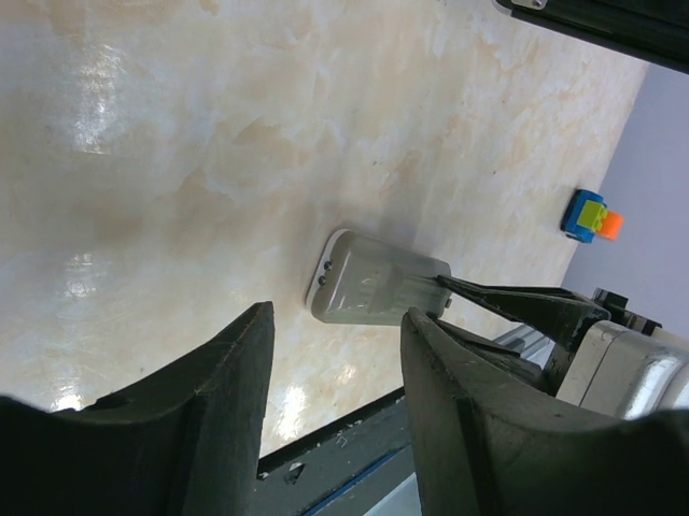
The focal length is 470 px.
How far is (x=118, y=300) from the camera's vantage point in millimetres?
160

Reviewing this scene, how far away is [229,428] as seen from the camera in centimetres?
9.2

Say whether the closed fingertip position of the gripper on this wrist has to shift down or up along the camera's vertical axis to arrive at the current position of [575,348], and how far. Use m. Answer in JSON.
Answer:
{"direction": "down", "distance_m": 0.022}

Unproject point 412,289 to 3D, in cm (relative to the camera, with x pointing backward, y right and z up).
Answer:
(-28.7, 4.2, -1.9)

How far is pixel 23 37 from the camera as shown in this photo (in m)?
0.113

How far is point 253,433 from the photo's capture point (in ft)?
0.393

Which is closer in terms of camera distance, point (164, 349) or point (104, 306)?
point (104, 306)

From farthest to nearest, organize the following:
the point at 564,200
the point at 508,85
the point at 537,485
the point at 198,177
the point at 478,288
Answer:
the point at 564,200 → the point at 508,85 → the point at 478,288 → the point at 198,177 → the point at 537,485

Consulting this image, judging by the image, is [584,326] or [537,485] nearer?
[537,485]

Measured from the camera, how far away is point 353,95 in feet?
0.699

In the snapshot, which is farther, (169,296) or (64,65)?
(169,296)

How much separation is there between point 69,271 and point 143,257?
0.97 inches

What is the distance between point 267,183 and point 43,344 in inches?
3.91

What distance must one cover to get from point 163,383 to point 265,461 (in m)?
0.212

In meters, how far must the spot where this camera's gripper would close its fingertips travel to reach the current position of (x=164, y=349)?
0.078

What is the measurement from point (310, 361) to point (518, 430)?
0.221m

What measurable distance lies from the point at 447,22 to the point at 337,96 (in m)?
0.090

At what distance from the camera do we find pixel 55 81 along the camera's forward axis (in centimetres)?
12.1

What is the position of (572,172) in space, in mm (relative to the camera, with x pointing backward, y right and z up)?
(-550, 267, 101)

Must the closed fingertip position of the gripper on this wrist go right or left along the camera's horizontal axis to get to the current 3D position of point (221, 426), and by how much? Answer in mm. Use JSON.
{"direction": "left", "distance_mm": 19}

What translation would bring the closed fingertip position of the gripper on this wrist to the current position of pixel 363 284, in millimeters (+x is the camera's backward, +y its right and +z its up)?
(-102, 13, 5)

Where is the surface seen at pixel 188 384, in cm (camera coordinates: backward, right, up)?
(-8.4, -2.8, -2.3)

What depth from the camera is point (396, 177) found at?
26.6 centimetres

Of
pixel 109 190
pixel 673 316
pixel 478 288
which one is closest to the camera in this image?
pixel 109 190

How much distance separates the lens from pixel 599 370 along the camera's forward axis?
20.4 cm

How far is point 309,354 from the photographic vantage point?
264 millimetres
